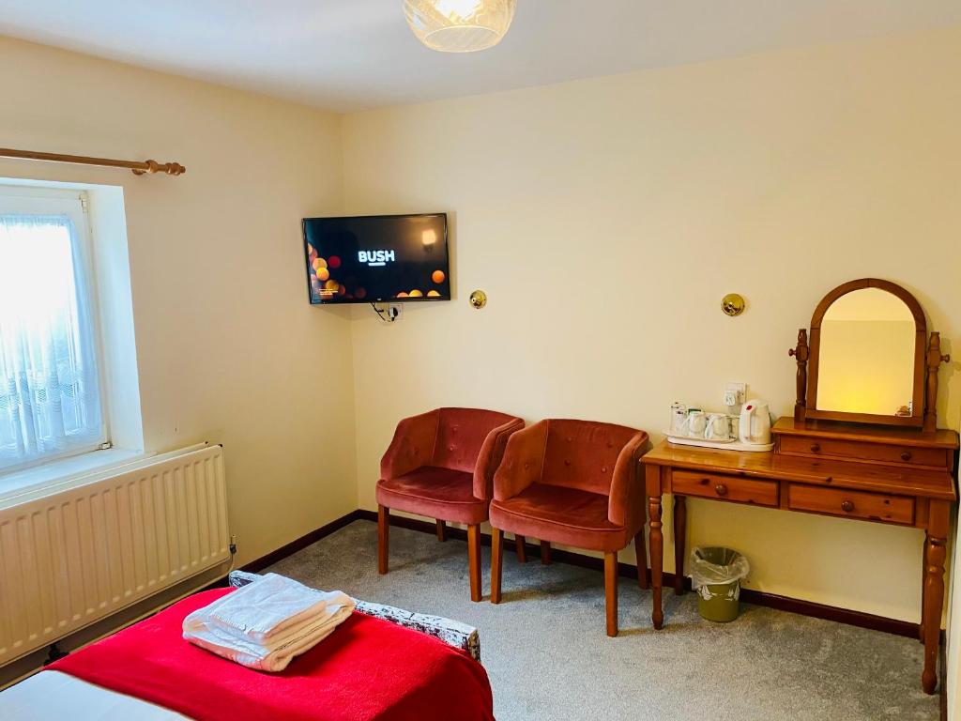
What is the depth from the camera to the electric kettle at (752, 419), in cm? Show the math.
Edge pixels: (754, 399), (754, 445)
Actual size parallel to the image plane ≈ 19.4 cm
Size in the image = 445 - 399 = 46 px
Focal length ≈ 690 px
Distance from the camera = focal length * actual size / size in the image = 690 * 19.4 / 46 = 291.0 cm
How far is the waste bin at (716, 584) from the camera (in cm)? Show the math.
Edge pixels: (720, 546), (720, 622)
Actual size parallel to the image plane ≈ 33.3 cm
Size in the image = 622 - 546 = 76 px
Distance from the camera = focal length * actual size / size in the image = 690 * 33.3 / 76 = 302.3 cm
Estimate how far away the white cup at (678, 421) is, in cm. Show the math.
Edge pixels: (678, 403), (678, 436)
Actual size parallel to the image plane ≈ 14.9 cm
Size in the image = 436 - 403 = 33 px
Distance from the camera = focal length * actual size / size in the image = 690 * 14.9 / 33 = 311.5 cm
